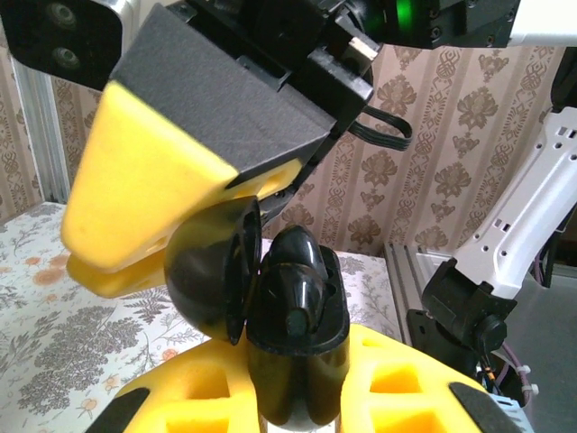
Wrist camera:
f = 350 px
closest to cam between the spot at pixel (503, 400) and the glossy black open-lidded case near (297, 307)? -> the glossy black open-lidded case near (297, 307)
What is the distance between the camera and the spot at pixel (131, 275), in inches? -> about 3.6 in
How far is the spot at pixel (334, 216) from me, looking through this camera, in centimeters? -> about 72.9 cm
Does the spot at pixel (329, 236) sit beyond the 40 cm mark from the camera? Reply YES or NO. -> YES
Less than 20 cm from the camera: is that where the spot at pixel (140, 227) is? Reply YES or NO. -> YES
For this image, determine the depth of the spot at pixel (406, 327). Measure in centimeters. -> about 51.9 cm
